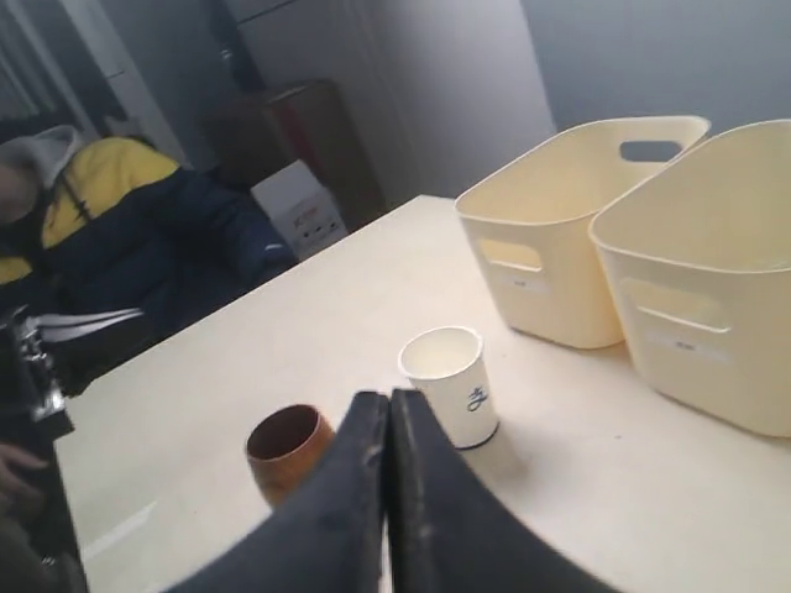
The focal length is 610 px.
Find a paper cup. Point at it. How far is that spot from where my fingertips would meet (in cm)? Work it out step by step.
Where the fingertips would meet: at (391, 432), depth ≈ 12.0 cm
Paper cup: at (452, 387), depth ≈ 47.5 cm
Ahead = object depth - fingertip depth = 47.5 - 12.0 = 35.5 cm
Right of the fingertips ≈ 4.7 cm
Down from the fingertips ≈ 5.9 cm
Distance = √(ahead² + right² + down²) = √(35.5² + 4.7² + 5.9²) = 36.3 cm
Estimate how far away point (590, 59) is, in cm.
110.0
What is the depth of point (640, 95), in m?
1.05
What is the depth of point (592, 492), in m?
0.44
